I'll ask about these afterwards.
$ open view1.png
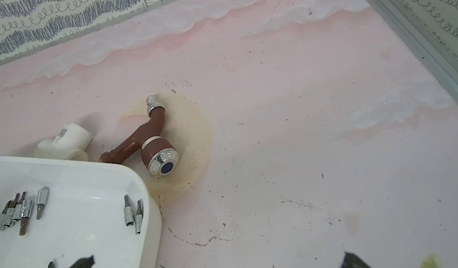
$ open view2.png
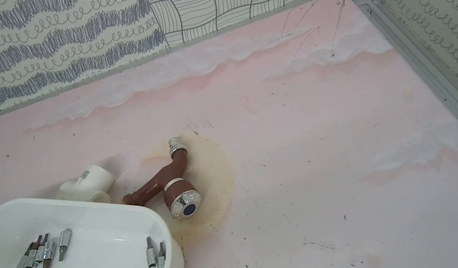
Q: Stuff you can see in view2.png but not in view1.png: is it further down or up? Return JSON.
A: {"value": "up"}
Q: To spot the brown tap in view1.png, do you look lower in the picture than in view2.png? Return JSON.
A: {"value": "no"}
